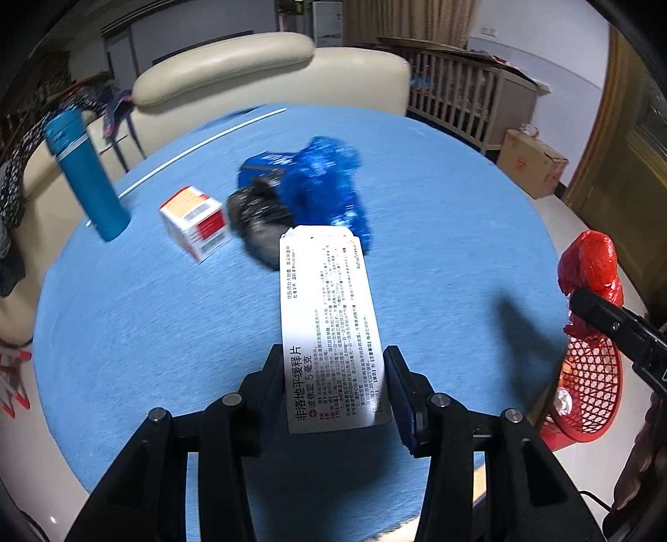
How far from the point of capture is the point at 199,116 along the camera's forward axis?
1.723 ft

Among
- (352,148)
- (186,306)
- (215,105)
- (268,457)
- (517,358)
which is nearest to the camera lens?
(268,457)

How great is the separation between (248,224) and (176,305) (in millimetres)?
107

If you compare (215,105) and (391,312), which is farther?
(215,105)

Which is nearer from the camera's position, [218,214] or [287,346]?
[287,346]

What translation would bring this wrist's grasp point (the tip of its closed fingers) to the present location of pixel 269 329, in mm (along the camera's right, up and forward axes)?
(-50, -1, 69)

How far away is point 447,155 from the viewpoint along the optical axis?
387 mm

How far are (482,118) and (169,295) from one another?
2039 mm

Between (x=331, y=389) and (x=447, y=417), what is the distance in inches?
2.02

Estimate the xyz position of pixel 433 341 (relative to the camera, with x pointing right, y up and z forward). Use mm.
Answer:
(80, -44, 189)

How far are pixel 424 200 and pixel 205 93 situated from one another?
644mm

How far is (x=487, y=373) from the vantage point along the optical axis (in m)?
0.169

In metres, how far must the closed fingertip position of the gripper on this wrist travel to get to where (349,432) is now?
0.068

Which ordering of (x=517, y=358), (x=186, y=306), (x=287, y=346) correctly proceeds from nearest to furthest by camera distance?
(x=287, y=346)
(x=517, y=358)
(x=186, y=306)

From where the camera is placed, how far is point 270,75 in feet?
1.698

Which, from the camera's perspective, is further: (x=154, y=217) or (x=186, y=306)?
(x=154, y=217)

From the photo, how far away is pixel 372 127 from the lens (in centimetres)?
46.1

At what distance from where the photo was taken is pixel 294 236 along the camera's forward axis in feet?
0.455

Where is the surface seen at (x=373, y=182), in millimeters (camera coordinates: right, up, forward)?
(55, 138, 321)

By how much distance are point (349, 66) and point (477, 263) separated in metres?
0.725

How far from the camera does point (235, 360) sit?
18.4cm

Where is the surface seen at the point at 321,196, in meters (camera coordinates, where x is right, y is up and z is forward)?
(-0.008, 0.065, 0.179)

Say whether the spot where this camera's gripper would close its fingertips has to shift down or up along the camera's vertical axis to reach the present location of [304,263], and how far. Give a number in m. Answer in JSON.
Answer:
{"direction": "up", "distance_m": 0.046}

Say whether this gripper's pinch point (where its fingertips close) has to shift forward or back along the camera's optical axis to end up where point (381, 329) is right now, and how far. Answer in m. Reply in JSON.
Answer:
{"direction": "forward", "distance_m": 0.066}

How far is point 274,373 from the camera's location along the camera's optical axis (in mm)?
96

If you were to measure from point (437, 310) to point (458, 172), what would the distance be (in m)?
0.274

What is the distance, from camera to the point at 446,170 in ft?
1.153
